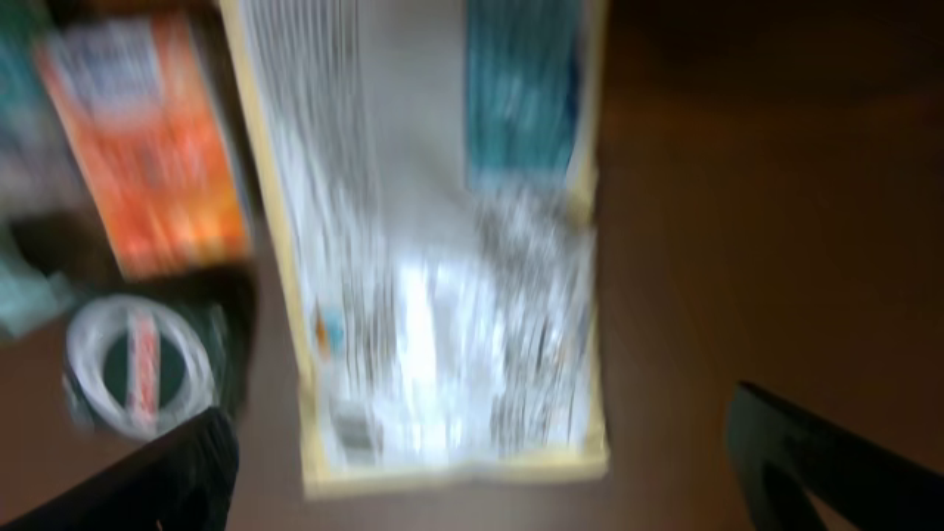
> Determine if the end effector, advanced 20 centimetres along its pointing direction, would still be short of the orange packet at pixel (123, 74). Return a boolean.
false
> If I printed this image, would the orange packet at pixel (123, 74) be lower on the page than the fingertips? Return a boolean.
False.
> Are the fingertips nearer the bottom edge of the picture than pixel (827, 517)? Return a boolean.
False.
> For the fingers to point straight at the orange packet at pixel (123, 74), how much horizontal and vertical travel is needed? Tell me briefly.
Adjust 11.4 centimetres to the left and 6.3 centimetres up.
